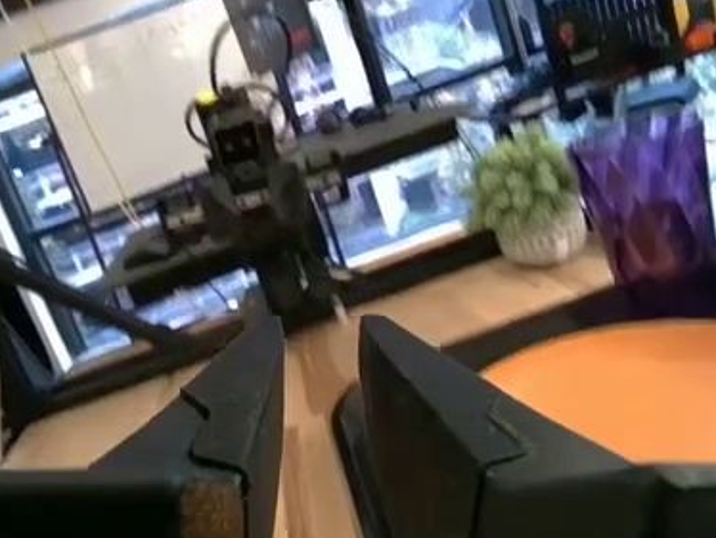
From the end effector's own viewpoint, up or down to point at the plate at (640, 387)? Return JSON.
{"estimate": "down"}
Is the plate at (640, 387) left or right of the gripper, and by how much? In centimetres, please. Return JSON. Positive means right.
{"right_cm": 23.9}
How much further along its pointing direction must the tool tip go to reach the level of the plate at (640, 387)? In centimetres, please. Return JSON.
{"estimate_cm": 25.8}
